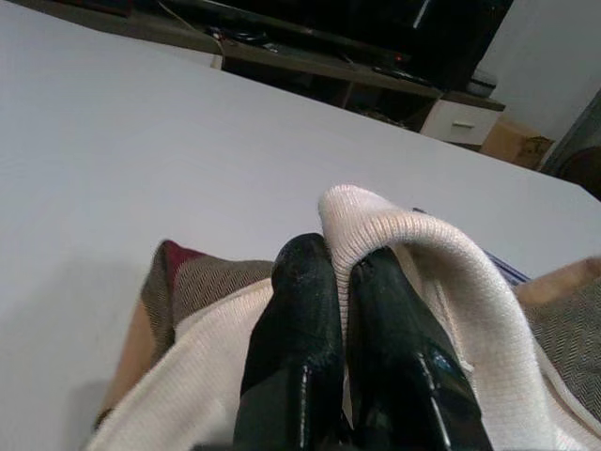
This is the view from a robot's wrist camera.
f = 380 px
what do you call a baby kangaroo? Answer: a joey
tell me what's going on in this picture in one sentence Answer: a black gripper is pinching a cream ribbed cloth over a white table, with a tv stand in the background.
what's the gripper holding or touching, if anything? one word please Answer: cloth
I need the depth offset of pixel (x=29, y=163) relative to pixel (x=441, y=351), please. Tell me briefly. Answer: Approximately 19.6 cm.
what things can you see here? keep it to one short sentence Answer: there's a black gripper, cream cloth, brown and grey patterned fabric, a white table, a tv stand and a cardboard box.
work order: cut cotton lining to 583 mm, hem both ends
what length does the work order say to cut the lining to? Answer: 583 mm
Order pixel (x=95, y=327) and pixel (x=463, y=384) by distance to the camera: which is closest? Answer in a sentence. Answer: It looks like pixel (x=463, y=384) is nearer.
